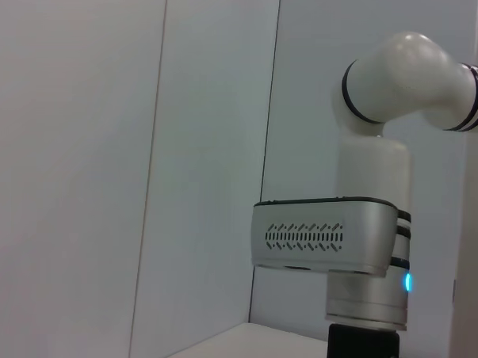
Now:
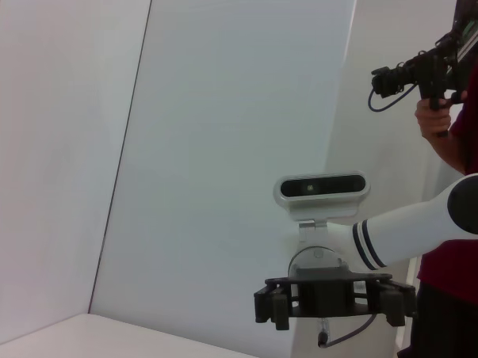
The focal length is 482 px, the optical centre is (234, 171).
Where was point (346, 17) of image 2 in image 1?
[472, 16]
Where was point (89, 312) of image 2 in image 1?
[249, 320]
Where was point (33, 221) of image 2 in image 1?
[199, 243]
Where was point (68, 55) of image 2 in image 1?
[213, 98]
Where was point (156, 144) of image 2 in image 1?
[293, 164]
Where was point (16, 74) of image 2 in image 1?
[176, 122]
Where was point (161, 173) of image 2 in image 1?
[300, 191]
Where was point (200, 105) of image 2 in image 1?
[331, 124]
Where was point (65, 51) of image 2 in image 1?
[210, 96]
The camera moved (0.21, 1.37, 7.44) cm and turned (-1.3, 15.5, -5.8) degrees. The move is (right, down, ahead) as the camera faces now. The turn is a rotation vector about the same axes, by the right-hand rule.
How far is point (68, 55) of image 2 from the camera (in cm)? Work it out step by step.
Same point in image 1: (213, 98)
Lens distortion: small
Without the rotation = (213, 98) rotated by (1.3, -15.5, 5.8) degrees = (86, 74)
Shift in y = 74 - 55 = 19 px
Pixels from centre = 74 - 171 = -97 px
Depth = (focal length · move down - pixels from centre · move ahead) / shift = (482 · 1.37 - (-97) · 7.44) / 19 = (660.34 - (-721.68)) / 19 = 1382.02 / 19 = 72.7 cm
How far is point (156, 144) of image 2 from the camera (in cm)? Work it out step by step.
Same point in image 1: (293, 164)
Lens distortion: small
Without the rotation = (293, 164) rotated by (1.3, -15.5, 5.8) degrees = (163, 152)
Shift in y = 152 - 144 = 8 px, too small to triangulate
Depth by eye ≈ 95.1 cm
